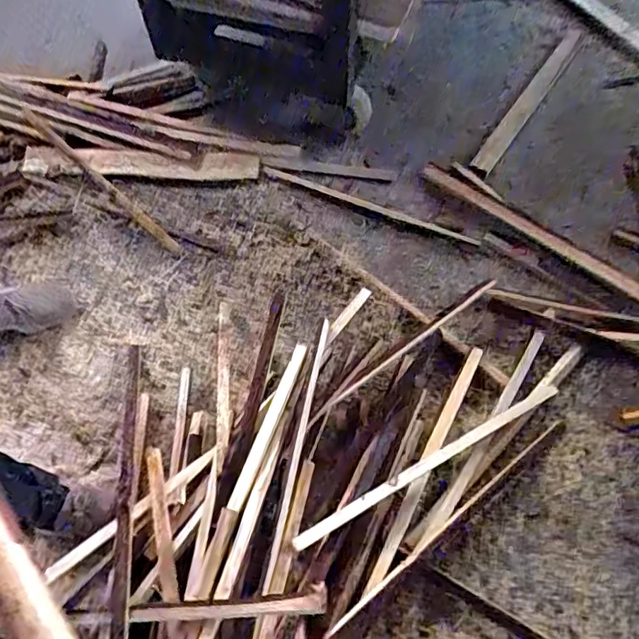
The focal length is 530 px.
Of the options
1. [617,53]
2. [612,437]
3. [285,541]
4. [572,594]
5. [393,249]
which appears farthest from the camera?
[617,53]

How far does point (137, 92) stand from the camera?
1.278 metres

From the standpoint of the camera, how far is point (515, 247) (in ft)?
3.467

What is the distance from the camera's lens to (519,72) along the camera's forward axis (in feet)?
4.920

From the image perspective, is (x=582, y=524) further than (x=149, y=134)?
No

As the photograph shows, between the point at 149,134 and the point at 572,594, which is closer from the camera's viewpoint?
the point at 572,594

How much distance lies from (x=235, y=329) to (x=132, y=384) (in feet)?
0.642

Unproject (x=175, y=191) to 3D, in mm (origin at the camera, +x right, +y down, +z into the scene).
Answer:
(-295, -263, 1089)

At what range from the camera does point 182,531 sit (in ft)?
2.362

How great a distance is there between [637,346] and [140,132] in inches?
41.68

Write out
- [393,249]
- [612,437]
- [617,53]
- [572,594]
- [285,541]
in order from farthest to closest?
[617,53] > [393,249] > [612,437] > [572,594] > [285,541]

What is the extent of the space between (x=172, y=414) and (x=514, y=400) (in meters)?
0.564

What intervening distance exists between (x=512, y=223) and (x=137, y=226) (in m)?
0.750

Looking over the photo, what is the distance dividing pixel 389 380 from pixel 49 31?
128.4 centimetres

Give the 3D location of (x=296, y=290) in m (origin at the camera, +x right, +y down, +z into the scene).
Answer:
(-0.042, -0.053, 0.983)

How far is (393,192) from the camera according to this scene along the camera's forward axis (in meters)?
1.128

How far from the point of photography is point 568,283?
1.008 meters

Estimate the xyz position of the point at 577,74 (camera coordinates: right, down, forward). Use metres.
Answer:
(0.682, -0.647, 1.405)

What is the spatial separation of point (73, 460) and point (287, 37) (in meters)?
0.865

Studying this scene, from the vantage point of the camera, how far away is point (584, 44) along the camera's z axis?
1.333m

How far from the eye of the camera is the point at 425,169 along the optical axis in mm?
1116

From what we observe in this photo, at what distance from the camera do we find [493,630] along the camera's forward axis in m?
0.742

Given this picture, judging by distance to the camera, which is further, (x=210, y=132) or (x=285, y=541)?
(x=210, y=132)
